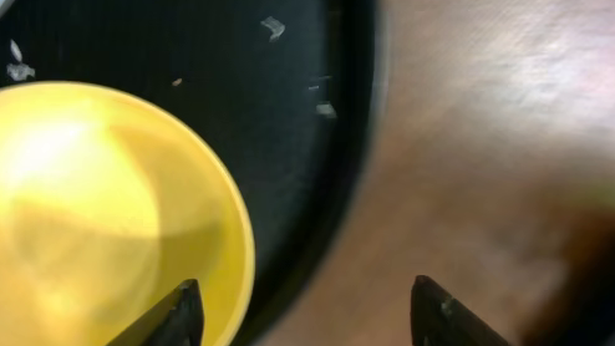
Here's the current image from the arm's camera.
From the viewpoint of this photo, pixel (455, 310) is 7.6 centimetres away.
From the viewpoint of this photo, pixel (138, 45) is 17.0 centimetres away.
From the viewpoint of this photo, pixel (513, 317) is 21.9 centimetres away.
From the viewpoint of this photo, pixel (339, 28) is 17.7 centimetres away.
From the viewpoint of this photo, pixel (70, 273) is 17.8 centimetres away.
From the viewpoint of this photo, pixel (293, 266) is 18.8 centimetres away.
